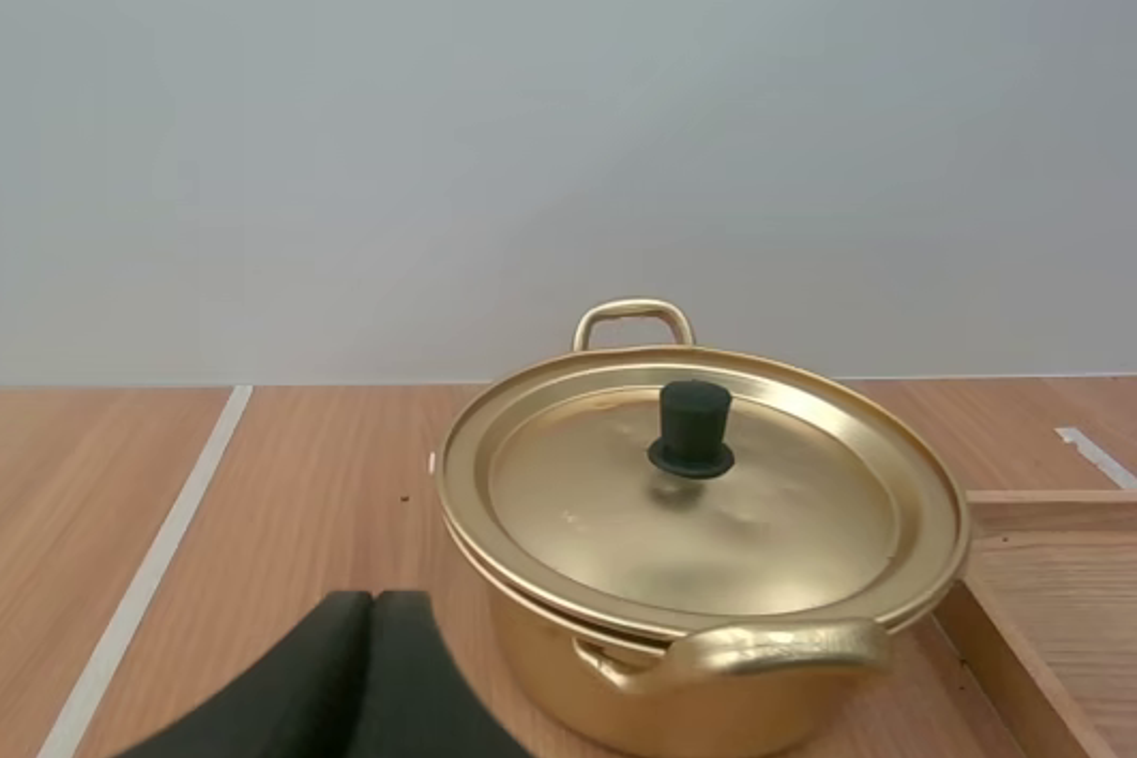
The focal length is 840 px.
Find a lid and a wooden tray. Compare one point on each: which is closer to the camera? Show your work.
Lid: at (662, 493), depth ≈ 26.2 cm
Wooden tray: at (1039, 622), depth ≈ 30.2 cm
Comparison: 26.2 < 30.2
Closer to the camera: lid
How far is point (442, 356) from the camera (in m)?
0.49
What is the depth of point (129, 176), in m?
0.44
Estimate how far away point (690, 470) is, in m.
0.27
